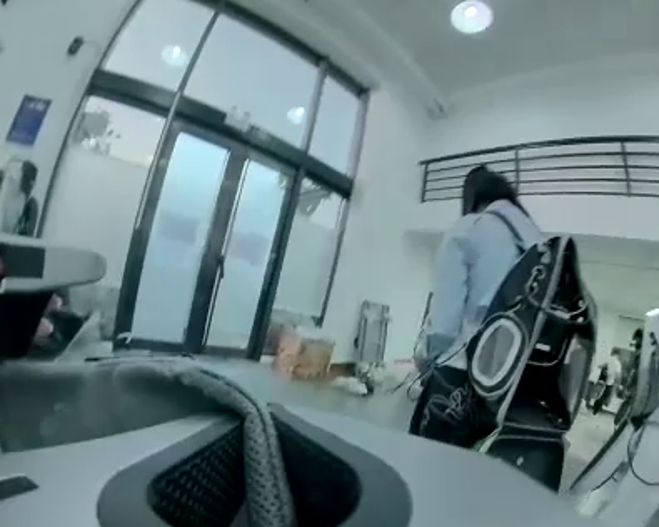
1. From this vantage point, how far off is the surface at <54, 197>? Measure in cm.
Its depth is about 138.7 cm.
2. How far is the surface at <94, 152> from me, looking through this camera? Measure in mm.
I'd say 1607 mm.
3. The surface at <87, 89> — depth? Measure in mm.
Roughly 1428 mm from the viewpoint.
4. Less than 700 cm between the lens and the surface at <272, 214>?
Yes.
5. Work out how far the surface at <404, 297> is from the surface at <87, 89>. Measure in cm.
Best guess: 515.1 cm.
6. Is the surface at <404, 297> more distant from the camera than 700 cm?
No.
